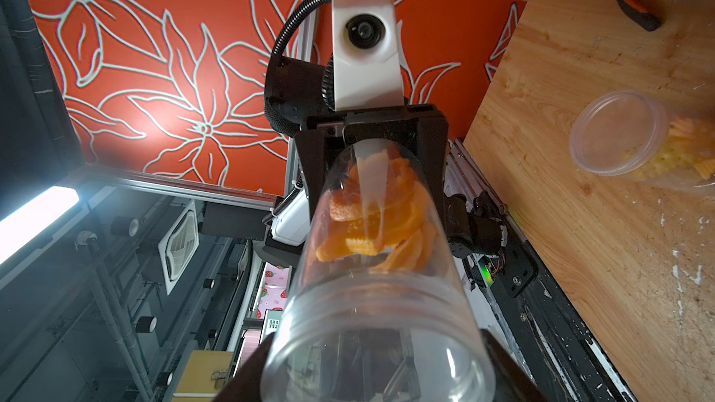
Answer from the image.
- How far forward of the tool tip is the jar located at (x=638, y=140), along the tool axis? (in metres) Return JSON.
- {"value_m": 0.141}
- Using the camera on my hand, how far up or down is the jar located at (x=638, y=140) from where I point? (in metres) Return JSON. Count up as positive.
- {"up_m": 0.025}
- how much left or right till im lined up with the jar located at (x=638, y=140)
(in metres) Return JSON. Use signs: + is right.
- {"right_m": 0.195}
